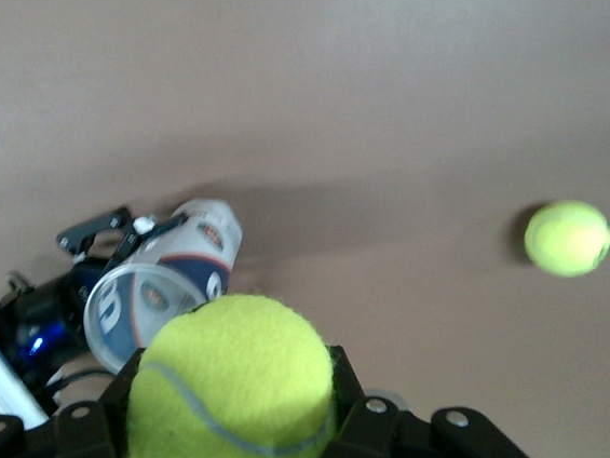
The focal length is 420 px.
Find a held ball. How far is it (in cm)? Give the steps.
Location: (231, 380)
Opposite edges: (132, 381), (334, 381)
Span in pixels = 334 - 132 = 202 px
Real span ~ 6.0 cm
Distance from the camera = focal length * real span / span in pixels = 420 * 6.0 / 202 = 12.5 cm
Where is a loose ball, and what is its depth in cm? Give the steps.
Location: (567, 238)
Opposite edges: (567, 201), (567, 275)
Span in pixels = 275 - 201 = 74 px
Real span ~ 7.2 cm
Distance from the camera = focal length * real span / span in pixels = 420 * 7.2 / 74 = 40.9 cm
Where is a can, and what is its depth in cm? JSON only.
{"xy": [161, 284], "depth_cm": 26.4}
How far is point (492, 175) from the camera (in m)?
0.423
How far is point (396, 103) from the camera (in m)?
0.405
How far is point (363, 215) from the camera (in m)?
0.440
